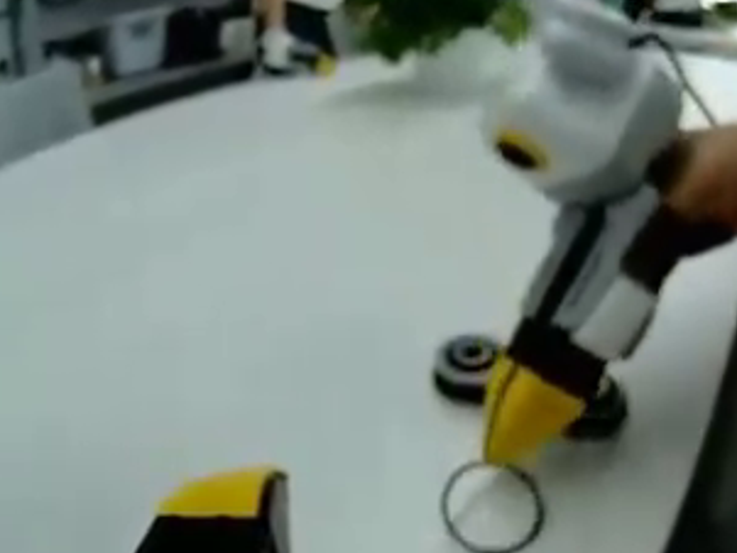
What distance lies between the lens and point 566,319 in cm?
19.6

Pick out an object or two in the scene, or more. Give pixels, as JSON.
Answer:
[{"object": "ring", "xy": [490, 551]}]

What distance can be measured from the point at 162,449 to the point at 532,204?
0.389 m

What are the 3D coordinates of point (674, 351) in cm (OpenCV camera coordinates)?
(18.6, 5.0, 28.1)

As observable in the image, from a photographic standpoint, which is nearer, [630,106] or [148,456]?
[630,106]

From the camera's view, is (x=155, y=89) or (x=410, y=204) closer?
(x=410, y=204)

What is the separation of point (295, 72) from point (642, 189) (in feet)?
4.033

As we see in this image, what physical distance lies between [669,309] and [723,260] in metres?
0.098

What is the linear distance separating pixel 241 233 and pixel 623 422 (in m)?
0.375

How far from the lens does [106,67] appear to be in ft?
6.743

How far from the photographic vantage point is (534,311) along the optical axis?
239 mm

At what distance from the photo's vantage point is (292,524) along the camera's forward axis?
22.3cm

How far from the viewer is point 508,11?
815 mm

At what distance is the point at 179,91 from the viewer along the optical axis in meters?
2.497

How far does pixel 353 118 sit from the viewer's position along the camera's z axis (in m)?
0.830

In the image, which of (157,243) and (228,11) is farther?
(228,11)

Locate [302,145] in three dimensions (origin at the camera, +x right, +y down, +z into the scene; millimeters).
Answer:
(-99, -180, 721)

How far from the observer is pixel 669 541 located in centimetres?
18.2
